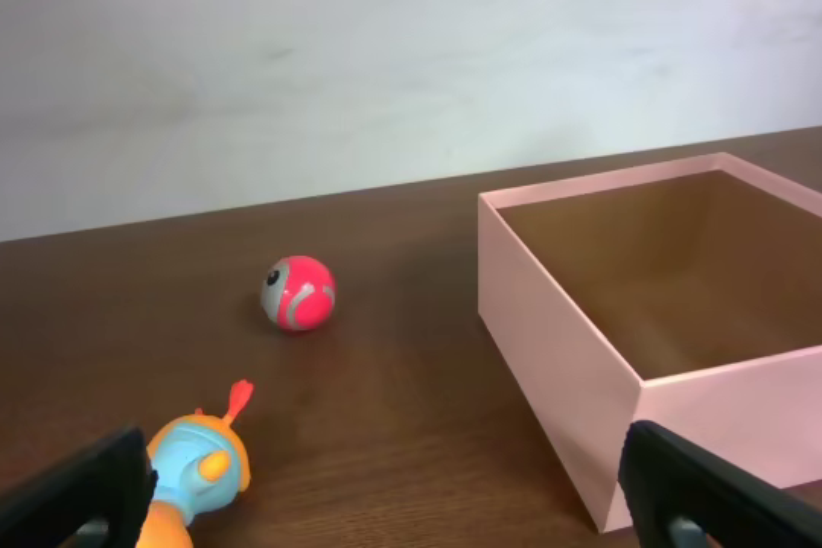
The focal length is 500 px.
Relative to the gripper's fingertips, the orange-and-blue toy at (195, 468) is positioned 10 cm to the left, 12 cm down and 11 cm forward.
